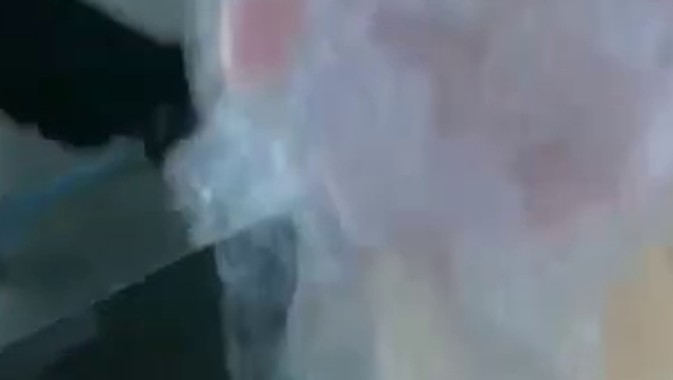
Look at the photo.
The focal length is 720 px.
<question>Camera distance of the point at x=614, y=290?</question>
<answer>It's about 0.200 m away.</answer>
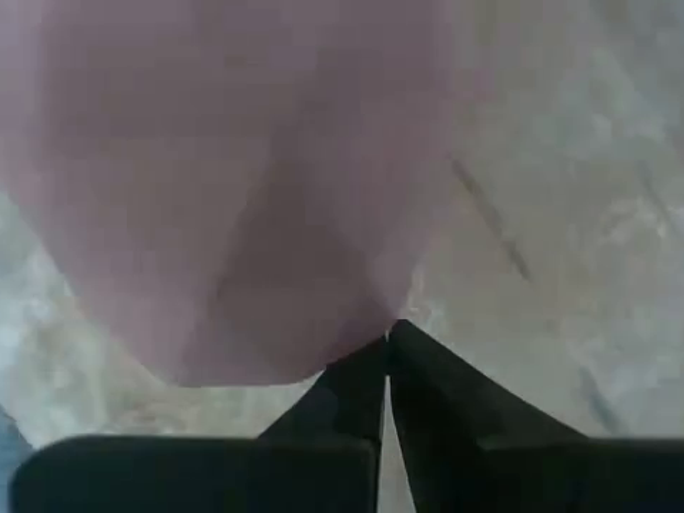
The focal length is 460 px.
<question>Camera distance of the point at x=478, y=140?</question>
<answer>It's about 0.128 m away.</answer>
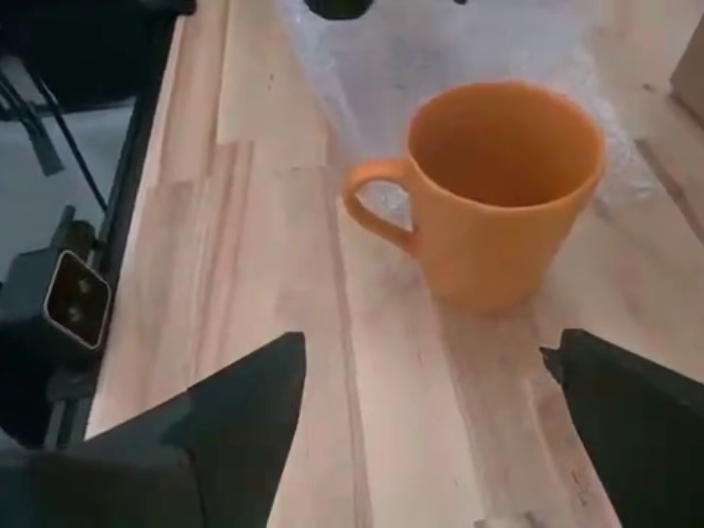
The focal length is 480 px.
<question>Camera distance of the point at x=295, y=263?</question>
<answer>It's about 0.304 m away.</answer>
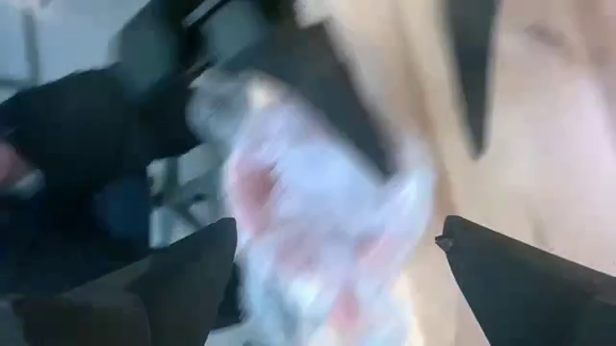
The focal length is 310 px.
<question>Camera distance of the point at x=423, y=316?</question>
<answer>It's about 0.219 m away.</answer>
